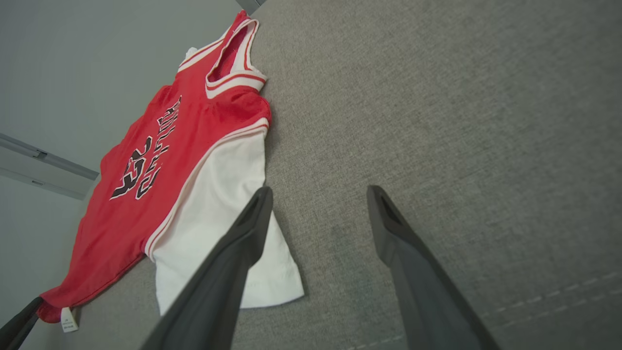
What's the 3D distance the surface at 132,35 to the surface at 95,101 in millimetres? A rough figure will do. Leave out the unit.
261

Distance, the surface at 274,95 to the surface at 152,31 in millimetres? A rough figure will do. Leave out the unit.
607

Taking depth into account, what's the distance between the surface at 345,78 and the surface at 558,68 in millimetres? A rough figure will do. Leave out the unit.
116

